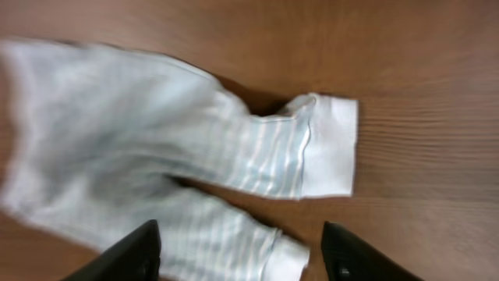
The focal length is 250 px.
Q1. Would nudging the camera rightward bring the white cuff at (x=330, y=148) closer to the middle of the view? Format: JSON
A1. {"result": "yes"}

Q2. Say someone nudges the garment at (x=132, y=121) straight away from the middle of the picture. Would it slide left or right? Format: JSON
A2. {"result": "left"}

